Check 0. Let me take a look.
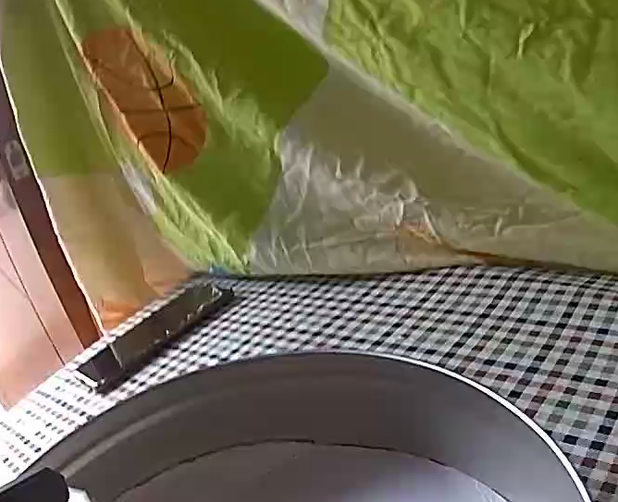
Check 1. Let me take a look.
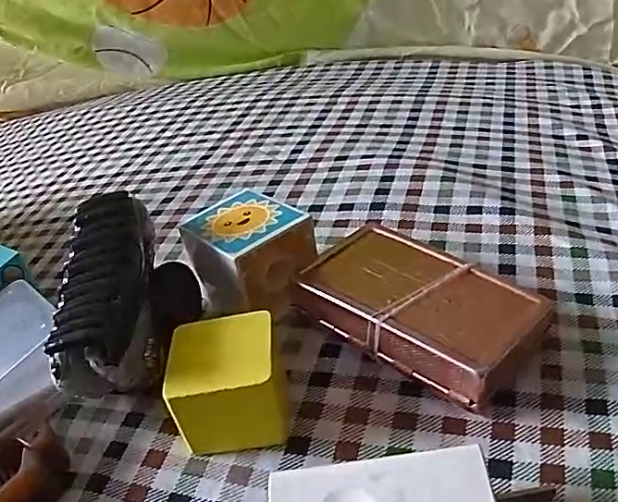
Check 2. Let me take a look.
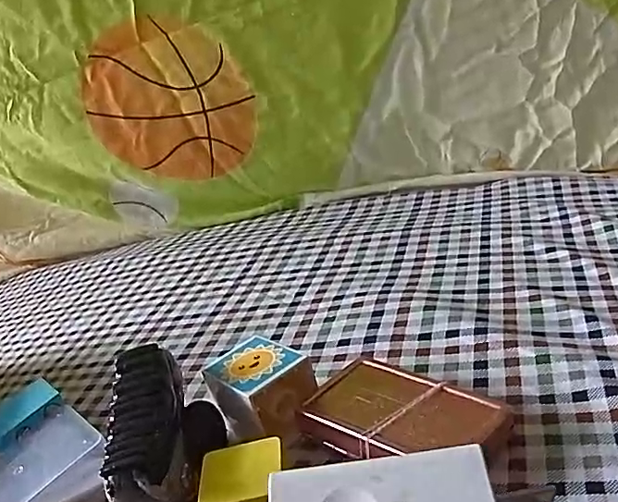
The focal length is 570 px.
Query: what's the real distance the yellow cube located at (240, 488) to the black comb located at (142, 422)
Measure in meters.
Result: 0.047 meters
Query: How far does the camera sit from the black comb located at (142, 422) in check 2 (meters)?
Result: 0.192 meters
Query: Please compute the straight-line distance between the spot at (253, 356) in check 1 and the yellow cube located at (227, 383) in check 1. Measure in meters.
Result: 0.010 meters
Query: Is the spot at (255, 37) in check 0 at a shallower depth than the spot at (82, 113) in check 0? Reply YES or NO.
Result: YES
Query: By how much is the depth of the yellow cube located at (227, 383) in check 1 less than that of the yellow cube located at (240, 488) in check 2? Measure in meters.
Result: 0.031 meters
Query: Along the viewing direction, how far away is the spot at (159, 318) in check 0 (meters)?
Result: 0.536 meters
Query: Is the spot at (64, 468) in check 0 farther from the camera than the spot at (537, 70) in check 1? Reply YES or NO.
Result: NO
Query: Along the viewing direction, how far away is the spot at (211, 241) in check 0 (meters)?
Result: 0.551 meters
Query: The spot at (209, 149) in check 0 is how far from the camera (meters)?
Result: 0.505 meters
